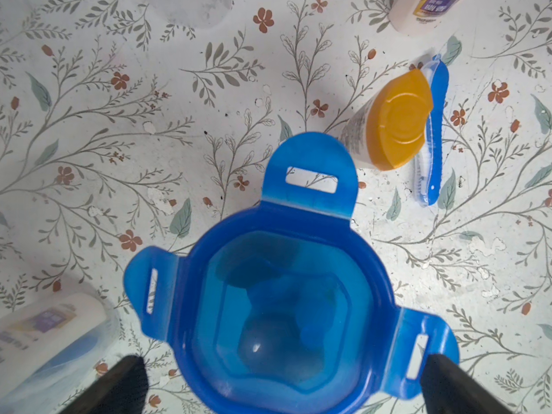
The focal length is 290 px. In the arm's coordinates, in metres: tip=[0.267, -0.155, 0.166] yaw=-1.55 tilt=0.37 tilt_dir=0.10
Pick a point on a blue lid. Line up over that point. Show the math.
Blue lid: at (249, 313)
Going straight down, the gripper lands at: (298, 247)
Error right in the image ≈ -0.016 m
Error up in the image ≈ 0.013 m (measured in the arm's xy plane; from this camera angle, the point appears below the landing spot)
Image right, in the arm's axes = (cos(yaw), sin(yaw)) = (cos(-1.55), sin(-1.55)) = (0.021, -1.000)
Image up, in the arm's axes = (-sin(yaw), cos(yaw)) = (1.000, 0.021)
Move = error right × image right + error up × image up = -0.016 × (0.021, -1.000) + 0.013 × (1.000, 0.021) = (0.013, 0.016) m
Goal = tip + move = (0.267, -0.155) + (0.013, 0.016) = (0.280, -0.139) m
Length of the move = √(0.013² + 0.016²) = 0.021 m
Lined up to begin with (within 0.02 m)? 0.021 ≥ 0.02, so no
